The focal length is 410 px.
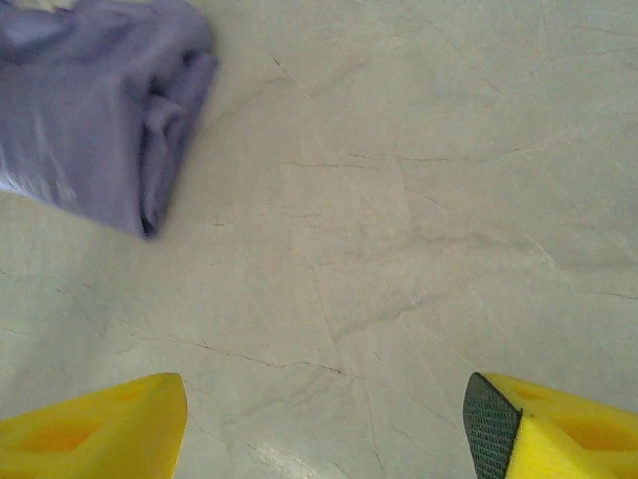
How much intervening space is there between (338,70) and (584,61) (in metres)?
0.13

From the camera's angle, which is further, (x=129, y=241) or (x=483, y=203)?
(x=129, y=241)

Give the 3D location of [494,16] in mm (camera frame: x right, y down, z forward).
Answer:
(88, -112, 204)

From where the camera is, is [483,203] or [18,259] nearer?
[483,203]

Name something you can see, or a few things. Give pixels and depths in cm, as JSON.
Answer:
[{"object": "t-shirt", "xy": [95, 124], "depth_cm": 27.9}]

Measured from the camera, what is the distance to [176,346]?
27.7 centimetres

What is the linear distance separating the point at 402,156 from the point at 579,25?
96 millimetres

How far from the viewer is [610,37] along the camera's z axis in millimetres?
176

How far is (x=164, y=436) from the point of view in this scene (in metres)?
0.08

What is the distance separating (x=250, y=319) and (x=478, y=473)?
17.8cm

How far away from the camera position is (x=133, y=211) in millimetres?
280

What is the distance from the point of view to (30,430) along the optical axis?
68mm

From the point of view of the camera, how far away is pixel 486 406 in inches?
3.25

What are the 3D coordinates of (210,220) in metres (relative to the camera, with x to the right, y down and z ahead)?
(-0.074, -0.013, 0.280)

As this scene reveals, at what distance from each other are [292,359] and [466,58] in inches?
7.26

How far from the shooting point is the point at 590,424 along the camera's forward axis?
2.80 inches

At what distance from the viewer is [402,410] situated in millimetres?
195

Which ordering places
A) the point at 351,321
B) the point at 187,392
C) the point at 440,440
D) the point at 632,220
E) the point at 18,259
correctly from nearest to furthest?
the point at 632,220 < the point at 440,440 < the point at 351,321 < the point at 187,392 < the point at 18,259
